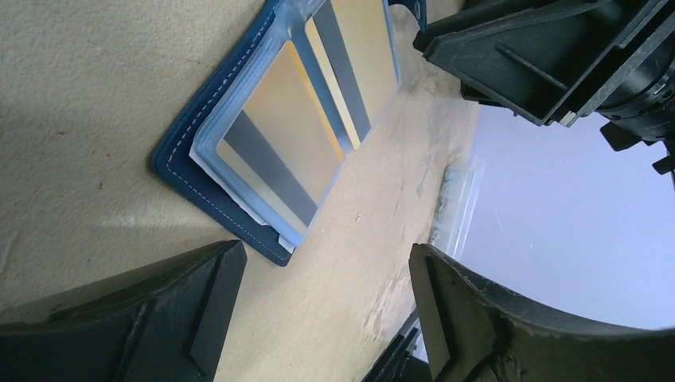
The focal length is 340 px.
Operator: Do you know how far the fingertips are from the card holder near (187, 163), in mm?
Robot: I estimate 66 millimeters.
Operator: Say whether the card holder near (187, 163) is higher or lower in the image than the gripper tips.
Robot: The card holder near (187, 163) is higher in the image.
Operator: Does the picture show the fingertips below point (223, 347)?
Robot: No.
